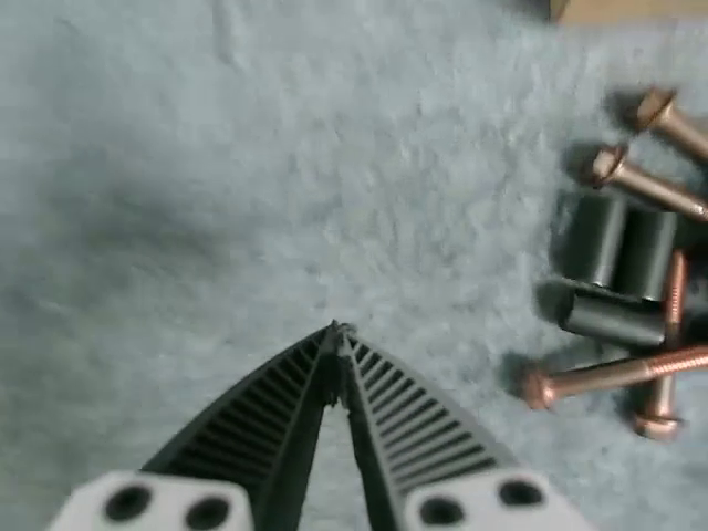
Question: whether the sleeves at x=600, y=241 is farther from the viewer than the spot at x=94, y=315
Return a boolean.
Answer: false

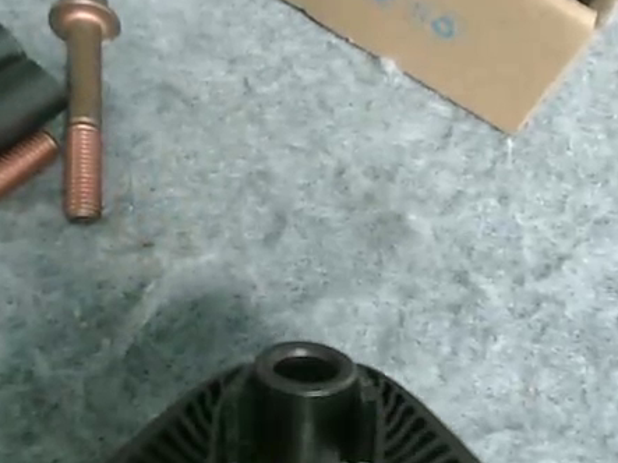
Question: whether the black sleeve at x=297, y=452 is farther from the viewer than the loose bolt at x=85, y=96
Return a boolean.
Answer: false

